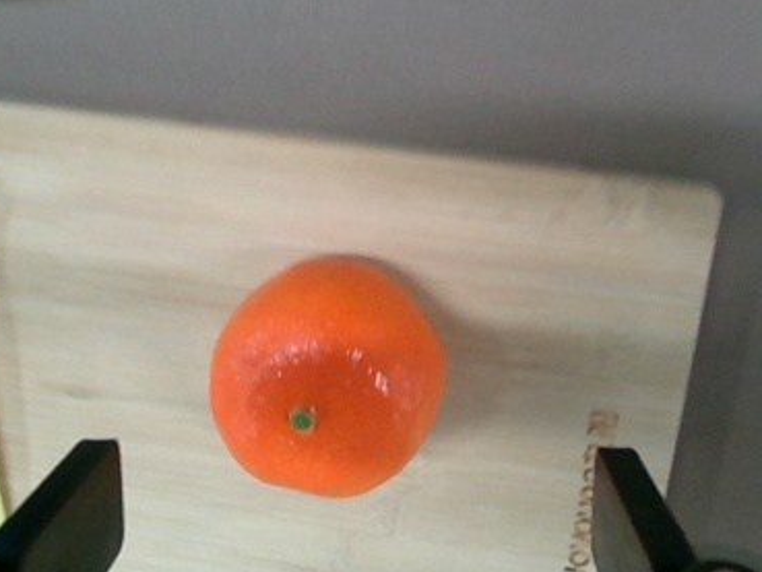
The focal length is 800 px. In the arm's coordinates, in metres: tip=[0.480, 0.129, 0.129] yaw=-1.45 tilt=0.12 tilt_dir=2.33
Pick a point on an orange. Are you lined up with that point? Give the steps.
Orange: at (327, 370)
Where the gripper would land: (400, 349)
Gap right in the image ≈ -0.021 m
Gap up in the image ≈ -0.004 m
Image right, in the arm's axes = (cos(yaw), sin(yaw)) = (cos(-1.45), sin(-1.45)) = (0.121, -0.993)
Image up, in the arm's axes = (-sin(yaw), cos(yaw)) = (0.993, 0.121)
Move = gap right * image right + gap up * image up = -0.021 * (0.121, -0.993) + (-0.004) * (0.993, 0.121) = (-0.007, 0.020) m
New position = tip + move = (0.480, 0.129) + (-0.007, 0.020) = (0.473, 0.149) m
Length of the move = sqrt((-0.007)^2 + 0.020^2) = 0.021 m
Lined up (within 0.02 m)? 0.021 >= 0.02, so no
